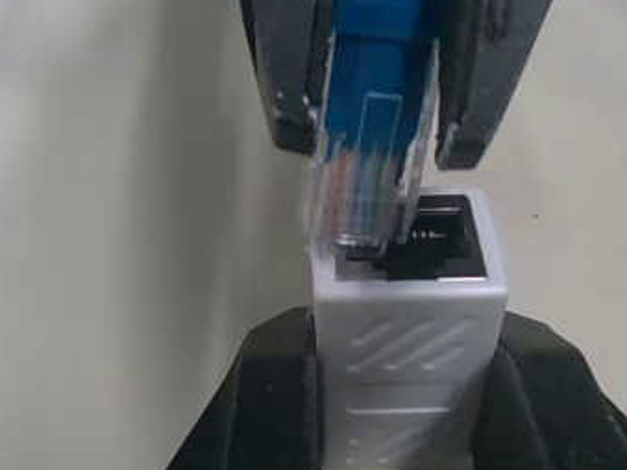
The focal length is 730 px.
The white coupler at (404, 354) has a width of 2.0 cm.
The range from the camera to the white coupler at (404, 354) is 8.0 cm.
